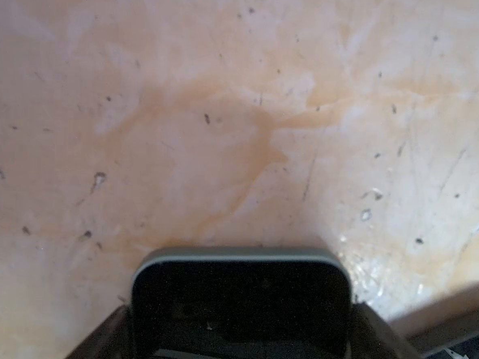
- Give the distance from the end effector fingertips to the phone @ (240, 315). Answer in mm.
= 5
